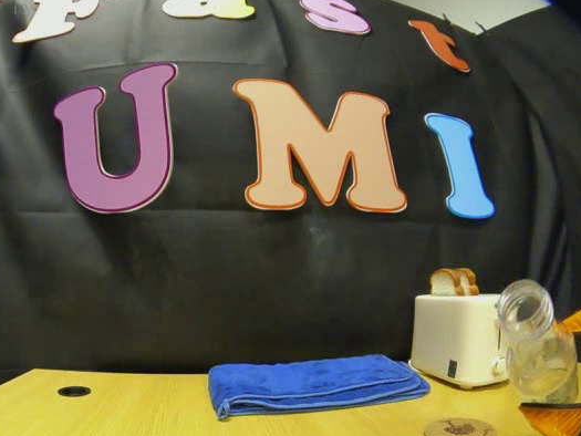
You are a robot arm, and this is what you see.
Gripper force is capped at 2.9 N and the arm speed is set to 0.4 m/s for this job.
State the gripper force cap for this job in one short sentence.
The gripper force is capped at 2.9 N.
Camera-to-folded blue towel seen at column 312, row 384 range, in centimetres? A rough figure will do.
48
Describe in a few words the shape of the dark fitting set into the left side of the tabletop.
A flat round disc
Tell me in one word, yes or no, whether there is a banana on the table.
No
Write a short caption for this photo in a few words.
Toaster, towel and jar beneath colourful letters
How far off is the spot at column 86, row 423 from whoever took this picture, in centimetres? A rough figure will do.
29
